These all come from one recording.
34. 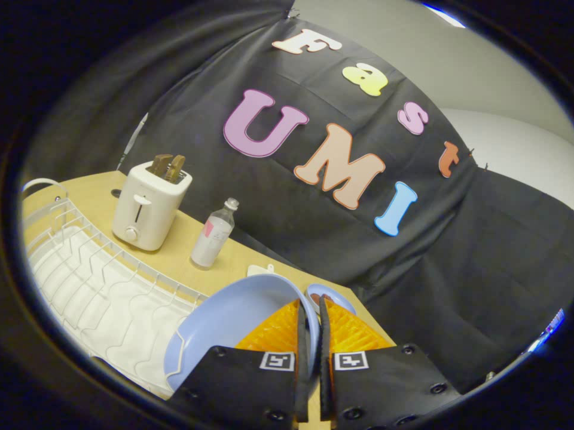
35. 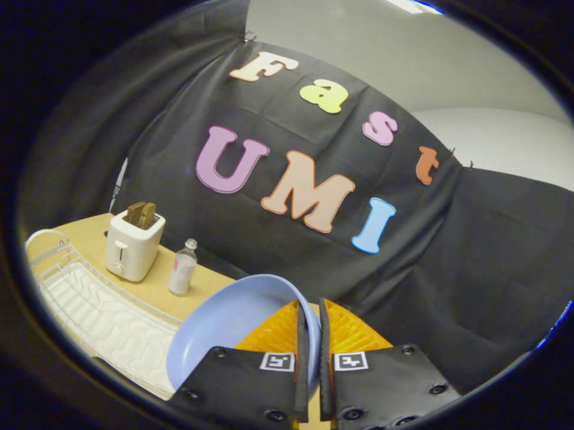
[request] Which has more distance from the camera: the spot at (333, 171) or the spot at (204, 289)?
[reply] The spot at (333, 171).
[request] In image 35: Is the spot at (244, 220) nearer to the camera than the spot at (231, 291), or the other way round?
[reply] The spot at (231, 291).
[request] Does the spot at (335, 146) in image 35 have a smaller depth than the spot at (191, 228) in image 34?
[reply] No.
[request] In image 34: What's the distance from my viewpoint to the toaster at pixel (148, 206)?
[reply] 29.3 cm.
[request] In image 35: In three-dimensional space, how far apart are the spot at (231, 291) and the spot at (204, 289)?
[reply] 40.5 cm.
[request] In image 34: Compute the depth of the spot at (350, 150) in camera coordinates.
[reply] 74.6 cm.
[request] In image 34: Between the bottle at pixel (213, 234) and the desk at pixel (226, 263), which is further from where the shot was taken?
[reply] The desk.
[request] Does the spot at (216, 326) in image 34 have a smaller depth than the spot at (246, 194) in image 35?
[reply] Yes.
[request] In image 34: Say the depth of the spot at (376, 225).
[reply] 83.2 cm.
